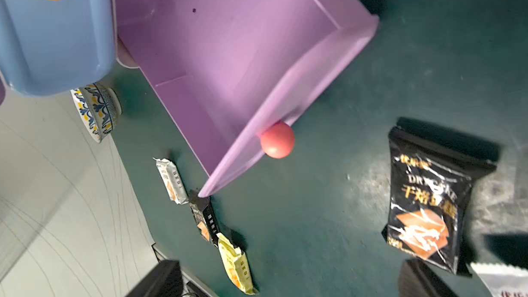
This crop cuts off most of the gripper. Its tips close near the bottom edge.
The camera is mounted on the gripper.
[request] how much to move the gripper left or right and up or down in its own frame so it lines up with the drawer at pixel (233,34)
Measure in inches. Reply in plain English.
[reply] To line the gripper up with the drawer at pixel (233,34) in its own frame, it should move 1.6 in to the left and 1.5 in up.
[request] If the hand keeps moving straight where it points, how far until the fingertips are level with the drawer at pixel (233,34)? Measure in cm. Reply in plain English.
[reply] Projected onto the approach axis, the distance from the fingertips to the drawer at pixel (233,34) comes to 18.5 cm.
